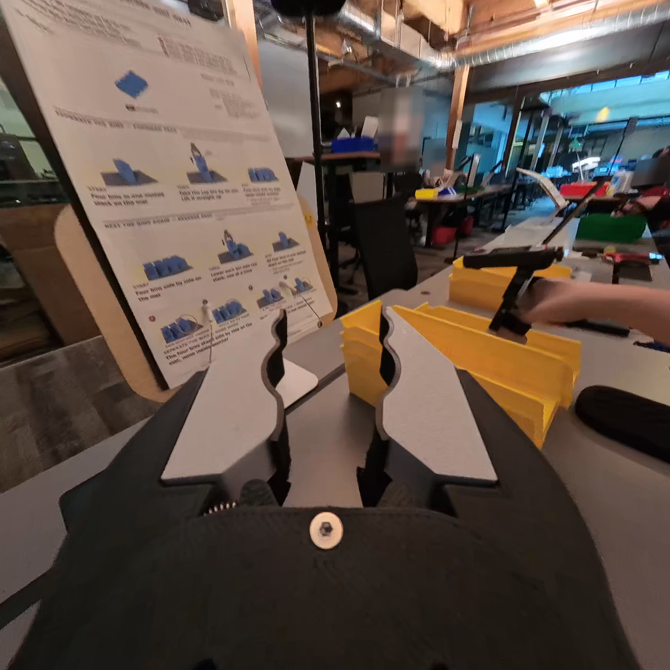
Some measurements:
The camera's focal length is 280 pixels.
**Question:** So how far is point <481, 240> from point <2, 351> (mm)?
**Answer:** approx 5811 mm

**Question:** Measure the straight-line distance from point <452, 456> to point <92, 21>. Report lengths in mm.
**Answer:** Estimated: 497 mm.

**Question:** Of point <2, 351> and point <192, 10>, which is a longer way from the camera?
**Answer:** I'd go with point <192, 10>.

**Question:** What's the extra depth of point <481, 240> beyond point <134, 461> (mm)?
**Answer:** 4719 mm.

